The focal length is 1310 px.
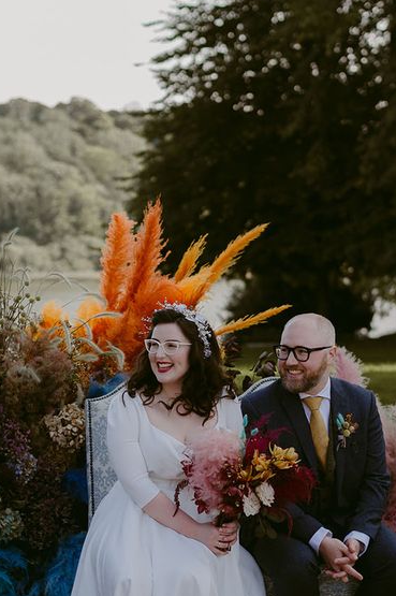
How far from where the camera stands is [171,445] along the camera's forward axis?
5.14m

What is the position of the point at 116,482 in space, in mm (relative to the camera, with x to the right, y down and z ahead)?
(-338, 763, 5411)

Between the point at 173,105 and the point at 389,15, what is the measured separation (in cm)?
622

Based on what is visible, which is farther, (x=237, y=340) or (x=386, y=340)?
(x=386, y=340)

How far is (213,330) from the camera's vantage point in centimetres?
533

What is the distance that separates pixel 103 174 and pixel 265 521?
42925 mm

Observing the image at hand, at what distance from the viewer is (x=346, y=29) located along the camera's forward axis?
20.7 meters

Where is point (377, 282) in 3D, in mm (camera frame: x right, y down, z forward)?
(3682, -307, 26975)

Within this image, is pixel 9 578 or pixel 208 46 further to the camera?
pixel 208 46

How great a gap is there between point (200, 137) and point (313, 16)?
18.1ft

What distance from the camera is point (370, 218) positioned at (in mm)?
23120

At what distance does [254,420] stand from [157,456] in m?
0.48

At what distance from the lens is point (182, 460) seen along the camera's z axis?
16.7 feet

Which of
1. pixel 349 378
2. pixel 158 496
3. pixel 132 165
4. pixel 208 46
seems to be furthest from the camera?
pixel 132 165

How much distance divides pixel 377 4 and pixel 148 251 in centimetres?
1608

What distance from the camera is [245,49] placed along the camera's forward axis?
2523 cm

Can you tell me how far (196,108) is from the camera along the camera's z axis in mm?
25510

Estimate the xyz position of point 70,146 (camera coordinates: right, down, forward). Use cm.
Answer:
(-473, -560, 4907)

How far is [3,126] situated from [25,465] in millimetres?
47683

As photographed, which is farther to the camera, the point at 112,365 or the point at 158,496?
the point at 112,365

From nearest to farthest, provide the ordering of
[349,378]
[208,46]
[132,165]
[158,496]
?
[158,496] → [349,378] → [208,46] → [132,165]

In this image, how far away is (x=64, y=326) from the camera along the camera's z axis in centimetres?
622

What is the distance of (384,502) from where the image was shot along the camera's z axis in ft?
17.9
